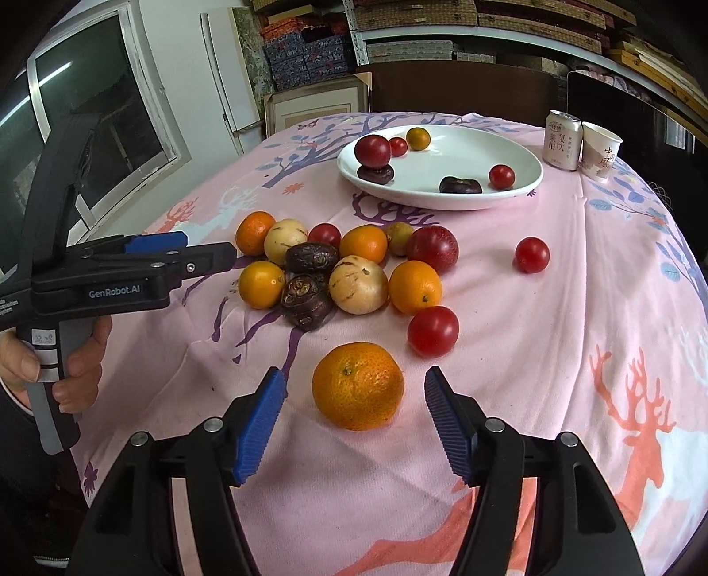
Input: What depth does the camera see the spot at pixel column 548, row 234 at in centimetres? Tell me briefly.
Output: Maybe 21.0 cm.
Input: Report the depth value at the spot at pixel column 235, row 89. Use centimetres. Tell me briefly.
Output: It's about 103.6 cm away.
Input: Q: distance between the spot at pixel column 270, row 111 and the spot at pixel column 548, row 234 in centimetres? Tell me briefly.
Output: Looks like 155.7 cm.
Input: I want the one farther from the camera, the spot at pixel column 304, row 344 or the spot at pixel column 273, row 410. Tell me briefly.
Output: I'd go with the spot at pixel column 304, row 344.
